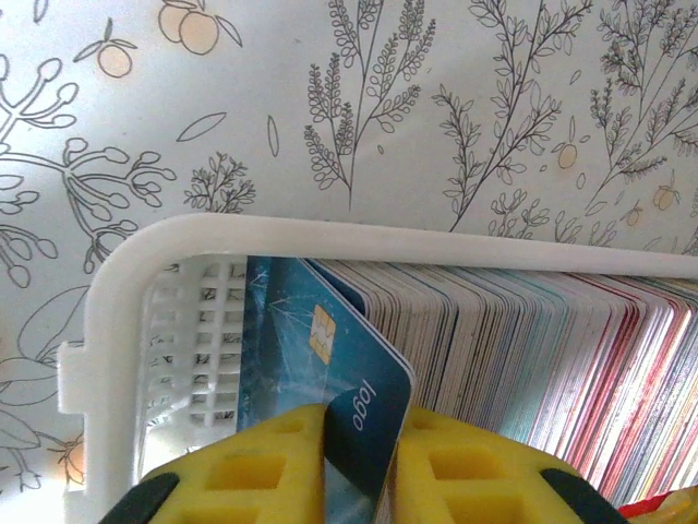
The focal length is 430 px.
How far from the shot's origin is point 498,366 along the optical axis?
0.324ft

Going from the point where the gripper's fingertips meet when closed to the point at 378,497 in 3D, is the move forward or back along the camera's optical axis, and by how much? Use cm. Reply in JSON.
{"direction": "back", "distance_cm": 1.8}

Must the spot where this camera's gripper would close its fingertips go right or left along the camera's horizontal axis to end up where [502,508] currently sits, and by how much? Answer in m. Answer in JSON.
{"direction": "right", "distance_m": 0.020}

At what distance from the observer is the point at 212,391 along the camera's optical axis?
0.135 metres

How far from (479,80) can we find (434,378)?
95 millimetres

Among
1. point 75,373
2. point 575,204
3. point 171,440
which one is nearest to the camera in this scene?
point 75,373

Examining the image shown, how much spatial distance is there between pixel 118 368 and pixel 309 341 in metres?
0.037

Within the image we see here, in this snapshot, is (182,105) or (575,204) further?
(575,204)

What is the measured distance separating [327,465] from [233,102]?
0.294 ft

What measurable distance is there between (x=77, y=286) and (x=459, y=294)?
0.319ft

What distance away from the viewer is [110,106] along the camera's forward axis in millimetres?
100

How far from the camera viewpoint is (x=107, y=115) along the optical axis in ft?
0.329

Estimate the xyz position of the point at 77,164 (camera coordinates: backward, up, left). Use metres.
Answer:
(-0.102, 0.023, 0.066)

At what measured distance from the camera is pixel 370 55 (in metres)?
0.118

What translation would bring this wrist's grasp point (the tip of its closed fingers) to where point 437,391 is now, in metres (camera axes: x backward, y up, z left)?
(0.000, 0.007, -0.018)

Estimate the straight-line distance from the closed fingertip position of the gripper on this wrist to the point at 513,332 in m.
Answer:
0.041

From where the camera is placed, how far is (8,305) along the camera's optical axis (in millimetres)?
107

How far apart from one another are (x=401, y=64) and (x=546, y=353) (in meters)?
0.088

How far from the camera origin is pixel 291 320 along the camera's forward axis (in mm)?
100

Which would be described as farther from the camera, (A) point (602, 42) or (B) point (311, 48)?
(A) point (602, 42)

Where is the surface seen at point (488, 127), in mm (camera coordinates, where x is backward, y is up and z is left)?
(-141, 45, -45)

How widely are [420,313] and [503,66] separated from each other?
0.096m

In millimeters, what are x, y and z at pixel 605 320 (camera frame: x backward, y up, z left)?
(-109, -15, -65)

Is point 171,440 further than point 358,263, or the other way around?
point 171,440

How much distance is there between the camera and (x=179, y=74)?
10.3 centimetres

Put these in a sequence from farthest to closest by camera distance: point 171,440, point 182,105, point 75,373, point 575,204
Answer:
point 575,204 > point 171,440 > point 182,105 > point 75,373

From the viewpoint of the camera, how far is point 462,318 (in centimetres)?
8.9
